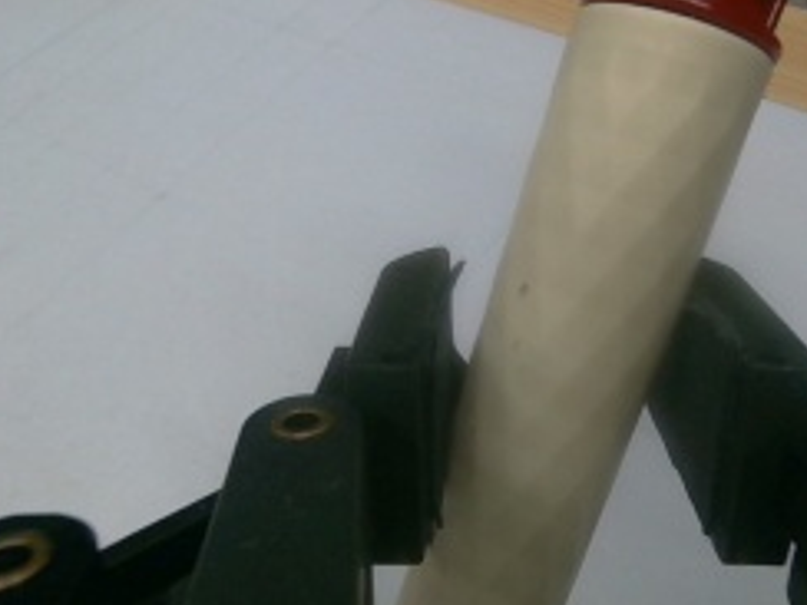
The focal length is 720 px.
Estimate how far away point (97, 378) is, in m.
0.22
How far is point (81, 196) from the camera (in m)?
0.27
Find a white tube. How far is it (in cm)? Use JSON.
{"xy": [659, 84], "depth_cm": 7.7}
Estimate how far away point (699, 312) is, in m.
0.09
